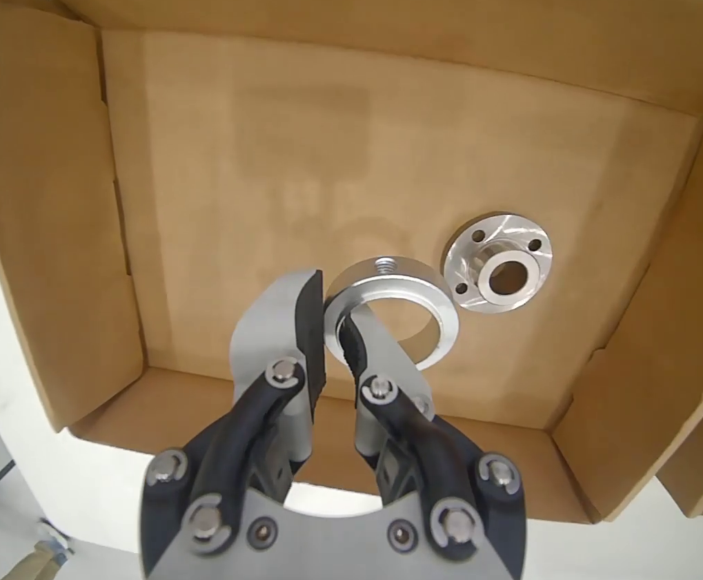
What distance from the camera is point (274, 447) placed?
82mm

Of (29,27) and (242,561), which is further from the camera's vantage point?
(29,27)

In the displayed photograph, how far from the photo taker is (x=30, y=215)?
0.133 meters

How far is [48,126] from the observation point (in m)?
0.133

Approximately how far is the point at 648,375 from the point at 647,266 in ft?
0.195

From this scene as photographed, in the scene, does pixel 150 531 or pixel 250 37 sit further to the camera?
pixel 250 37

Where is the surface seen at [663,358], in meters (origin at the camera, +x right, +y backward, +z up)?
(0.156, -0.162, -0.034)

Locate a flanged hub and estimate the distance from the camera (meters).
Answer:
(498, 270), 0.173 meters

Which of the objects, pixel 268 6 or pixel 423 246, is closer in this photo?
pixel 268 6

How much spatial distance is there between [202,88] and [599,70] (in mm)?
180

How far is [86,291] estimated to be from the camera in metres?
0.166

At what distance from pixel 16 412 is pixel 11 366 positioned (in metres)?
0.057

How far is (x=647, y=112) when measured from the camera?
0.154 m

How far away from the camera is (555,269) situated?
186 millimetres

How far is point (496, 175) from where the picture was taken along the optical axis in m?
0.170

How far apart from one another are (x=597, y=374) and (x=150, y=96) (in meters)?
0.296

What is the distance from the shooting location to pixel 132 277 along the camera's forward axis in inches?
7.78

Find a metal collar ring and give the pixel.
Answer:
(394,306)

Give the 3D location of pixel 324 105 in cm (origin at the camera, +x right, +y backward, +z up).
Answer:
(-1.3, -16.1, 9.0)
